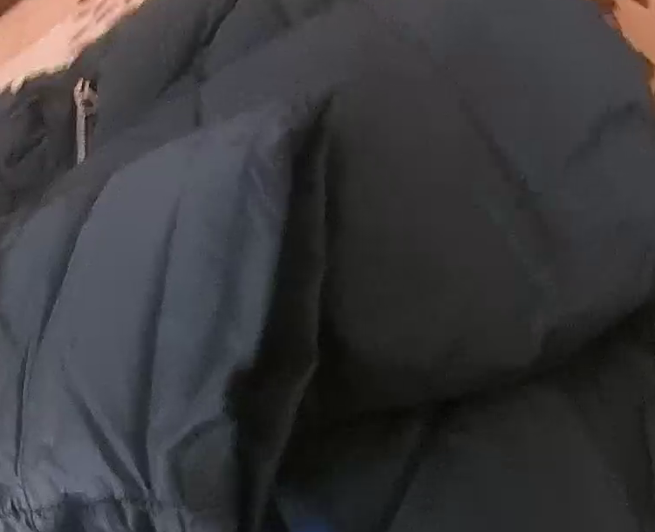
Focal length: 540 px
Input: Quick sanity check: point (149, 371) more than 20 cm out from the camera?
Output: No.
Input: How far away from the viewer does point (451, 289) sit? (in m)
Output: Relative to the camera, point (451, 289) sits at a depth of 0.136 m.
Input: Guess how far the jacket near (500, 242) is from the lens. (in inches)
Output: Relative to the camera, the jacket near (500, 242) sits at a depth of 5.4 in.
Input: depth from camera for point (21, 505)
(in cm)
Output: The range from the camera to point (21, 505) is 13.7 cm.
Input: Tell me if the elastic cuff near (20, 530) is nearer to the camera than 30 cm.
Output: Yes.
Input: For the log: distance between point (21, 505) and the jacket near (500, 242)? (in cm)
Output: Taking depth into account, point (21, 505) and the jacket near (500, 242) are 16.3 cm apart.
